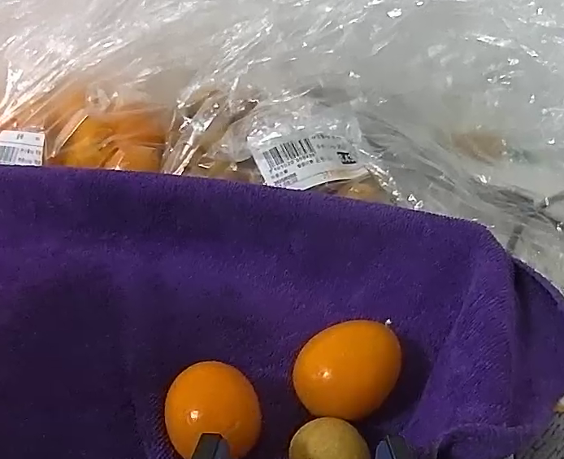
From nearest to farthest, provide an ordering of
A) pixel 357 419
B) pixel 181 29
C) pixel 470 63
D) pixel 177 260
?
pixel 357 419 < pixel 177 260 < pixel 470 63 < pixel 181 29

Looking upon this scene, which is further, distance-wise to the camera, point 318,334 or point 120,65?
point 120,65

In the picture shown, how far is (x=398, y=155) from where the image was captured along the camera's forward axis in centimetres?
22.9

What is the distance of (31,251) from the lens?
236mm

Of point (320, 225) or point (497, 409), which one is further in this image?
point (320, 225)

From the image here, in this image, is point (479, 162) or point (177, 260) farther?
point (479, 162)

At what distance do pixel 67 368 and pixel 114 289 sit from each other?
0.142 feet

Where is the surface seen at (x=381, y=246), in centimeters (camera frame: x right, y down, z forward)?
(3.9, 0.6, 19.5)

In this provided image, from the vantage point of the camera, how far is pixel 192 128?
0.852ft

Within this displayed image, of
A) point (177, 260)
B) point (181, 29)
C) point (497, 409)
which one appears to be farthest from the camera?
point (181, 29)

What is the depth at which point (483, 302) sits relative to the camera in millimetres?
161

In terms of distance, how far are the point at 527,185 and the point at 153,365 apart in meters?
0.209

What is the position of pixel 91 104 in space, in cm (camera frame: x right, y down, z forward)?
(-11.6, -8.0, 28.7)

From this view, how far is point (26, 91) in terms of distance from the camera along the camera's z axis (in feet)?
0.966

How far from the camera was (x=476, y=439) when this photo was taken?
0.374ft

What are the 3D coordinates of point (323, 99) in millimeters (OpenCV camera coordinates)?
(20, -65, 244)

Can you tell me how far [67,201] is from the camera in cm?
23.4

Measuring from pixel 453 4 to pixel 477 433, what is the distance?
0.663 ft

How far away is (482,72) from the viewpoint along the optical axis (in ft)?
0.794

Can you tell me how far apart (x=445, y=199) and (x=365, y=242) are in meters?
0.053

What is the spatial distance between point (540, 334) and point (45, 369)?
0.195m

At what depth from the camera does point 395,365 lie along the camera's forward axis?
0.151 meters

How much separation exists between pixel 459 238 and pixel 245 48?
0.167 metres
